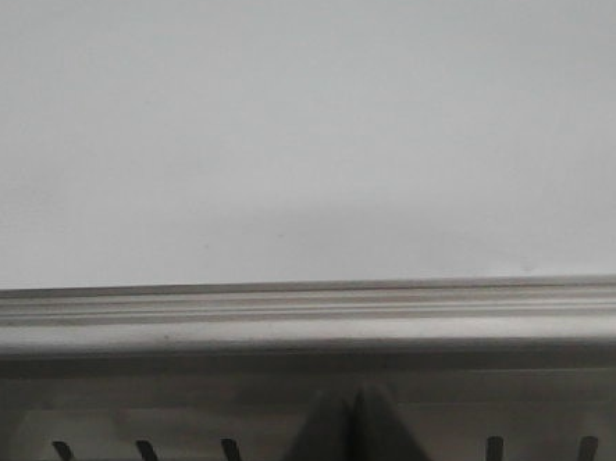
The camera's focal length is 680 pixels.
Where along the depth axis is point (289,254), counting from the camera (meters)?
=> 0.202 meters
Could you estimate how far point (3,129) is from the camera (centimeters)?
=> 22.1 centimeters
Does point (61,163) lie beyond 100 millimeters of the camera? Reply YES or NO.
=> YES
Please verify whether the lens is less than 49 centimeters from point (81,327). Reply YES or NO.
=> YES
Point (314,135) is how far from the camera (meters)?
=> 0.204 meters
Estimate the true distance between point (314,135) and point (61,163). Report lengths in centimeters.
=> 7.9 centimeters
